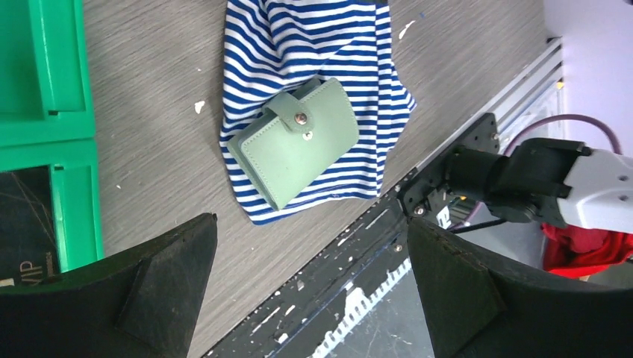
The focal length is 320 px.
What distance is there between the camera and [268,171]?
0.863 ft

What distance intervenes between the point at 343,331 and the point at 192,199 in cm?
25.6

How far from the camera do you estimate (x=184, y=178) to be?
9.99 inches

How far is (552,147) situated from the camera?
326 millimetres

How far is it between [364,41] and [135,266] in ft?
0.874

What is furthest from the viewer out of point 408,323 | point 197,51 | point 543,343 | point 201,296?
point 408,323

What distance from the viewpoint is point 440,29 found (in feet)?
1.205

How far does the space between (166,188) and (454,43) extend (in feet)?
1.173

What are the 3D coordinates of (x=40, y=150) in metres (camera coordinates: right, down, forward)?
(-0.136, -0.015, 0.157)

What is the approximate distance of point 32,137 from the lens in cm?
15.3

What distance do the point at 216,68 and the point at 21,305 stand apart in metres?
0.226

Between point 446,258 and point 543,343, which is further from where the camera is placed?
point 446,258

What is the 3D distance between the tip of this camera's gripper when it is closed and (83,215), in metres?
0.143

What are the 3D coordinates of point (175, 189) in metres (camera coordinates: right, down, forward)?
(-0.110, 0.007, 0.252)

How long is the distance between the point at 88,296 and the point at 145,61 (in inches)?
7.96

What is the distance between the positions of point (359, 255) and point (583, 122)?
1.657 ft

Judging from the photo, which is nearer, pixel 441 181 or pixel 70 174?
pixel 70 174

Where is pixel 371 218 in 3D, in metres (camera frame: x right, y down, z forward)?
(0.065, 0.043, 0.380)

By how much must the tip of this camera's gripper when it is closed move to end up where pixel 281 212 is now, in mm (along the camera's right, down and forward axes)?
(-30, 11, 149)

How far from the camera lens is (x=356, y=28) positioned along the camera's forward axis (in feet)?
0.911

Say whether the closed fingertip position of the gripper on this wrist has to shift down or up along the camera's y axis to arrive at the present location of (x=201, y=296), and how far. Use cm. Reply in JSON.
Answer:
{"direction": "down", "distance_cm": 2.8}

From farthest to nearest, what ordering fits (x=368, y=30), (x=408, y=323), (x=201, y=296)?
(x=408, y=323)
(x=368, y=30)
(x=201, y=296)

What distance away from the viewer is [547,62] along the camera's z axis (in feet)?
1.688

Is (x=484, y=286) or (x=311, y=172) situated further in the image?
(x=311, y=172)

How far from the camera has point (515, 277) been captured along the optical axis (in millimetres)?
74

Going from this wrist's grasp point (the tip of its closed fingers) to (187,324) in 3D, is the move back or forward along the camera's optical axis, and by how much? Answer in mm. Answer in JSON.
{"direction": "back", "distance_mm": 35}

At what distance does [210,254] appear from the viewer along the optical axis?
0.140m
